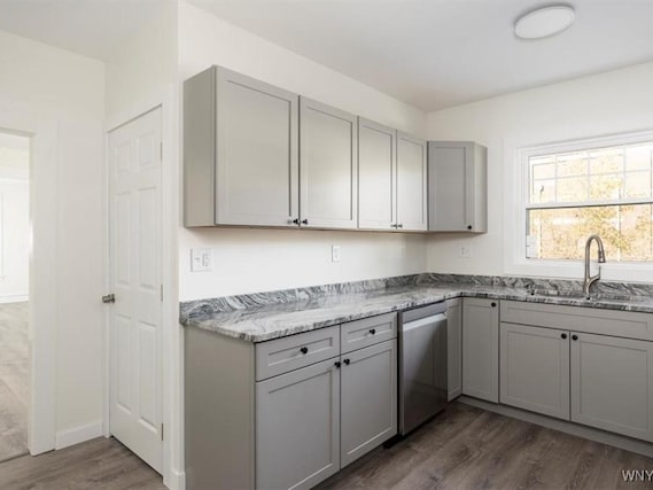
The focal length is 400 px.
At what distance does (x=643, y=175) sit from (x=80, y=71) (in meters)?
4.05

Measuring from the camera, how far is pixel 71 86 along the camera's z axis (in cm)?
264

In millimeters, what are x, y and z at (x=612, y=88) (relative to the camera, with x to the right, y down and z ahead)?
(2143, -1171, 3047)

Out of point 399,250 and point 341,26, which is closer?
point 341,26

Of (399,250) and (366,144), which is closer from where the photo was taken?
(366,144)

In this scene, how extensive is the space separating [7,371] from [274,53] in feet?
12.9

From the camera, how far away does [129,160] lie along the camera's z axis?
2517 mm

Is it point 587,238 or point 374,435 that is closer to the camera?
point 374,435

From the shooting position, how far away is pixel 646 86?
291 cm

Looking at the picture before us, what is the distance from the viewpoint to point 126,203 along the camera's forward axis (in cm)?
253

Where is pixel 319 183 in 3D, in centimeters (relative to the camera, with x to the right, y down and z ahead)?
(-4, -38, 249)

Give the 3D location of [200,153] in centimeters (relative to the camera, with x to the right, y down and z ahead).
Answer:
(-64, -46, 203)

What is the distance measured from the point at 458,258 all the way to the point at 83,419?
3273 millimetres

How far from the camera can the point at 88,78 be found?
2709mm

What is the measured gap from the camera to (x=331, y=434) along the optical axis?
208cm

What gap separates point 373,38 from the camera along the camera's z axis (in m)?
2.55

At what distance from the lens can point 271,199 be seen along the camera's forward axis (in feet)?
7.21

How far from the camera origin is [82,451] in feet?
8.27

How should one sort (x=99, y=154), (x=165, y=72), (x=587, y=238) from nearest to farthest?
(x=165, y=72)
(x=99, y=154)
(x=587, y=238)

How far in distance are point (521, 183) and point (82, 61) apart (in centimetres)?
350

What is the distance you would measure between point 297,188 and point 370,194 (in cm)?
74

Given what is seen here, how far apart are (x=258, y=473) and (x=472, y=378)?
2088mm

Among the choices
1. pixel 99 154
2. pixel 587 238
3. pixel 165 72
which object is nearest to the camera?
pixel 165 72
